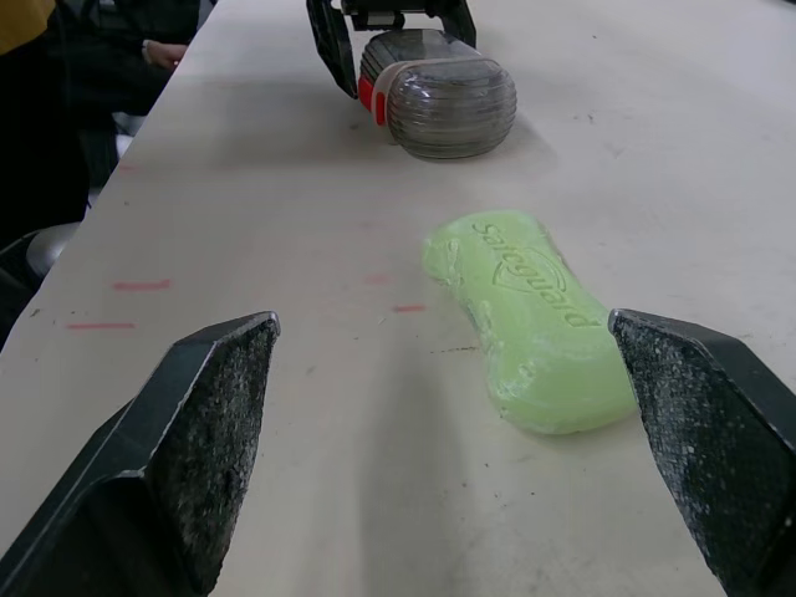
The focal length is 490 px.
the soap near (535, 317) - width - 3.9 cm
